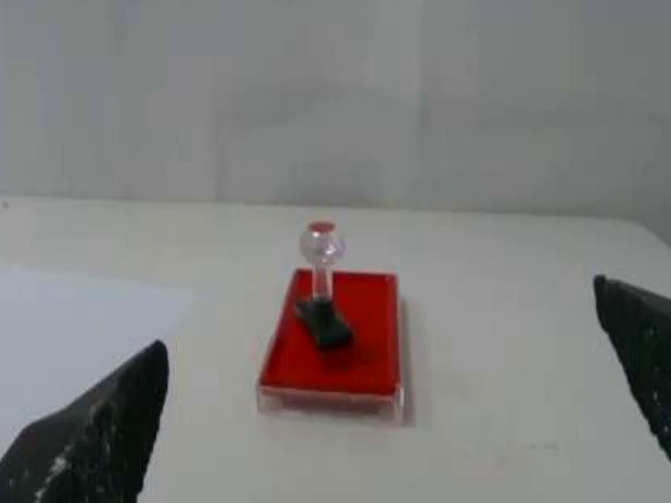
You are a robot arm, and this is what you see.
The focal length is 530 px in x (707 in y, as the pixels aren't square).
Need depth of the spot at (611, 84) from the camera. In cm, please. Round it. 57 centimeters.
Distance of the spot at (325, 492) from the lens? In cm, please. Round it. 28 centimeters.
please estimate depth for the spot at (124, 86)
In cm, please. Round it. 59 centimeters.
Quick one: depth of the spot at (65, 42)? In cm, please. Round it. 58 centimeters.
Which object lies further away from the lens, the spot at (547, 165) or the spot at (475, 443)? The spot at (547, 165).
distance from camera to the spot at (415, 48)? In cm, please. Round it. 57 centimeters.
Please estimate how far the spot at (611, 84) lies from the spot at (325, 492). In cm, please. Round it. 49 centimeters.
